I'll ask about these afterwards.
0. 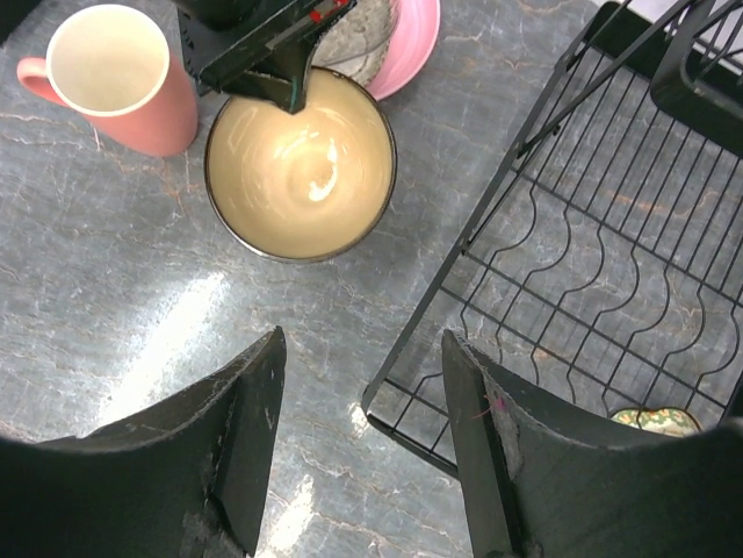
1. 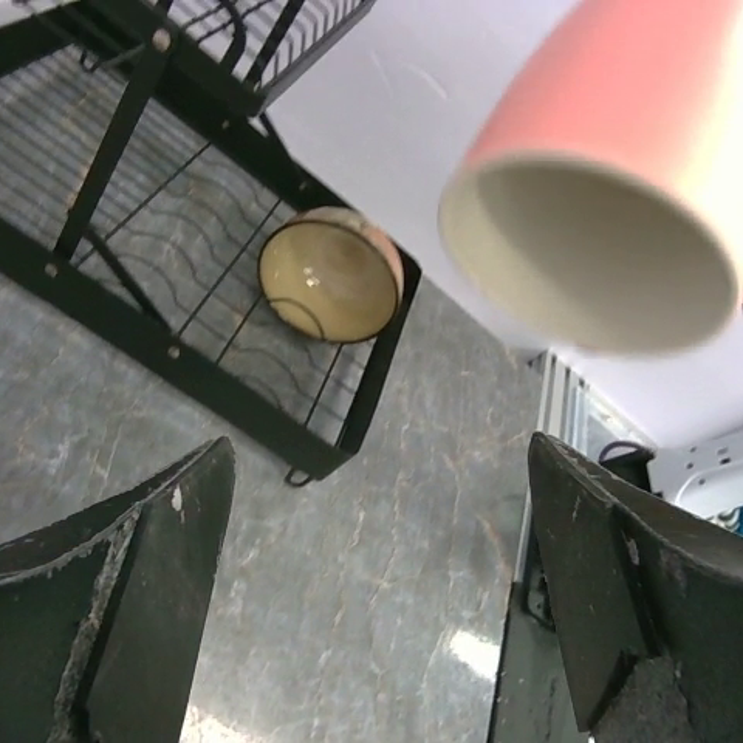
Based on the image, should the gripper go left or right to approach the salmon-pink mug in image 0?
left
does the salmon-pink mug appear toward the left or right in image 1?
right
